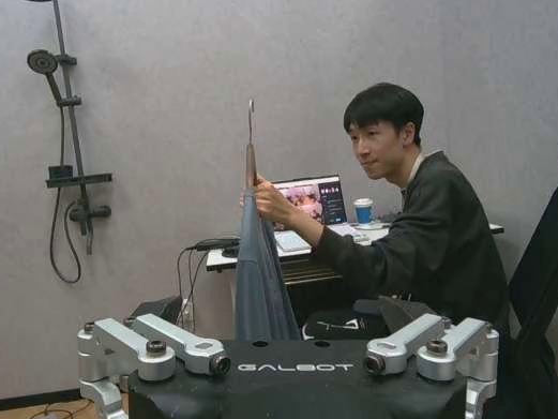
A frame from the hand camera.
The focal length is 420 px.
Give me the range from the camera to the surface at x=471, y=269.
The surface at x=471, y=269 has a depth from the camera of 1.05 m.

Give me the range from the camera to the surface at x=187, y=13.
The surface at x=187, y=13 has a depth from the camera of 1.95 m.

Give me the range from the camera to the surface at x=90, y=417.
The surface at x=90, y=417 has a depth from the camera of 1.91 m.

Give me the range from the camera to the surface at x=97, y=193.
The surface at x=97, y=193 has a depth from the camera of 2.00 m.

Give me the range from the camera to the surface at x=41, y=412.
The surface at x=41, y=412 has a depth from the camera of 2.01 m.

Give me the range from the camera to the surface at x=508, y=195.
The surface at x=508, y=195 has a depth from the camera of 1.75 m.

